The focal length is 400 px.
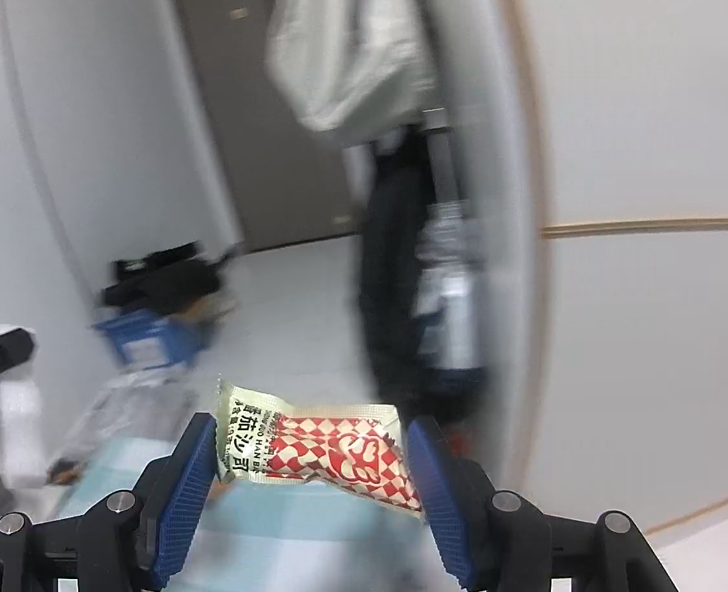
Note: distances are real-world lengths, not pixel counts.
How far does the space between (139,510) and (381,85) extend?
0.420 meters

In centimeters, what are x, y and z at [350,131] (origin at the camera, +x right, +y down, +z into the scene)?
(-1.2, -18.9, 43.1)

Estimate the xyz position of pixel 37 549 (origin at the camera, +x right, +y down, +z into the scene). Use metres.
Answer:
(-0.065, 0.051, 0.048)

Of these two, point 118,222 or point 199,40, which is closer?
point 118,222

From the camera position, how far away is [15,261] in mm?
925

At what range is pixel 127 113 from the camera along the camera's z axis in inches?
63.31

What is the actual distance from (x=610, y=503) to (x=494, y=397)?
26.9 cm

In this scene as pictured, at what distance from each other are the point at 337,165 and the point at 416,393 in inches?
83.98

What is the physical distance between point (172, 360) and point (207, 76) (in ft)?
6.183

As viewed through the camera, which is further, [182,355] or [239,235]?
[239,235]

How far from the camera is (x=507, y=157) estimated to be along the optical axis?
0.269m

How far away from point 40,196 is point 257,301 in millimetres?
1153

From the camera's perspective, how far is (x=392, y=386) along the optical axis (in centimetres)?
55.8

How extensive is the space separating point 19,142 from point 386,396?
1.462 metres

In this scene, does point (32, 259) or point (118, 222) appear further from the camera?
point (118, 222)

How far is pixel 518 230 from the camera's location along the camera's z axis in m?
0.285

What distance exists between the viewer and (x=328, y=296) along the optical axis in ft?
6.026

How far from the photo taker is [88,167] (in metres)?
1.323

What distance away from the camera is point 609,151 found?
9.63 inches

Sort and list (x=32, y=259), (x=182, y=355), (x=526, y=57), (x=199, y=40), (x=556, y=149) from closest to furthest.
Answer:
(x=526, y=57)
(x=556, y=149)
(x=32, y=259)
(x=182, y=355)
(x=199, y=40)

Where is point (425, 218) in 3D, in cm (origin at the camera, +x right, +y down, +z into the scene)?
(7.6, -9.5, 47.9)

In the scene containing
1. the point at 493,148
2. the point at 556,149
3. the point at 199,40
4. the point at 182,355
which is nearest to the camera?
the point at 556,149

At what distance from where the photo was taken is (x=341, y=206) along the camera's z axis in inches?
100.59
